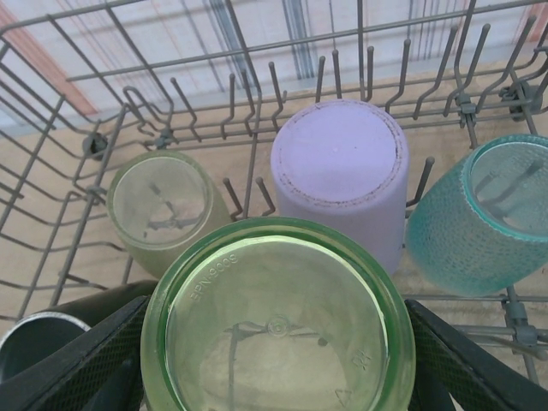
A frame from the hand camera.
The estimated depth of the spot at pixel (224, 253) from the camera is 92 millimetres.
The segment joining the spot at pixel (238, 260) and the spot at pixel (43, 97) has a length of 570 millimetres.
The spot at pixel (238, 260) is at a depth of 92 millimetres.
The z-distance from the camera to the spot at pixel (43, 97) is 512 millimetres.
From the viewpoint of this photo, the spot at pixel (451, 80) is 373 millimetres away.
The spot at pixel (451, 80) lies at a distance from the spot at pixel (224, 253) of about 384 millimetres.
